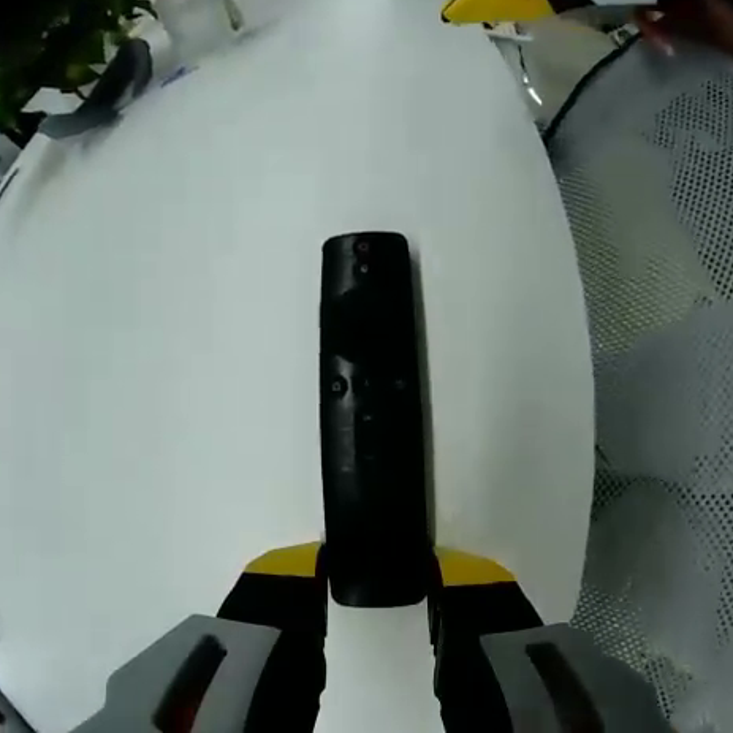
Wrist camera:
Q1. Looking at this photo, what's the depth of the long black remote near (377,550)?
A1. 10.2cm

Q2. Measured side to side, is the long black remote near (377,550) larger than 2cm?
A2. yes

